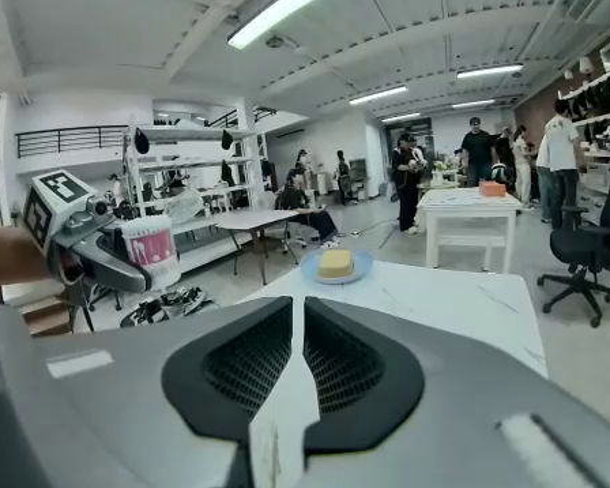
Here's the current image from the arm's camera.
Q: is the spot at pixel 339,270 behind the spot at pixel 324,23 depth-wise
A: no
Q: I'd like the distance from the camera to the spot at pixel 302,96. In centimetres, please.
A: 388 cm
Q: From where the camera stands, is the spot at pixel 463,34 or the spot at pixel 450,285 closer?
A: the spot at pixel 450,285
